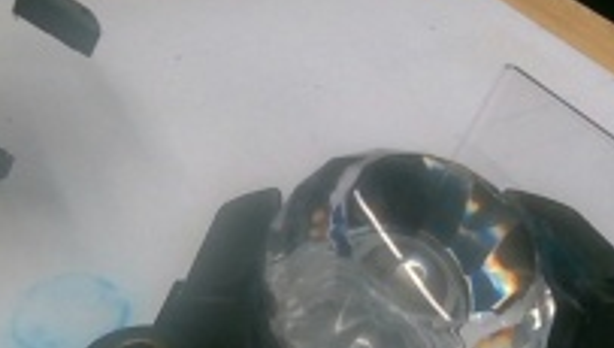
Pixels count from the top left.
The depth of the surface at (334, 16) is 50.2 centimetres.
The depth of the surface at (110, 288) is 29.8 centimetres.
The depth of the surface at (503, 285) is 7.9 centimetres.
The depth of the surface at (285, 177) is 36.2 centimetres.
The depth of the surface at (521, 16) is 52.3 centimetres.
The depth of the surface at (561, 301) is 7.8 centimetres.
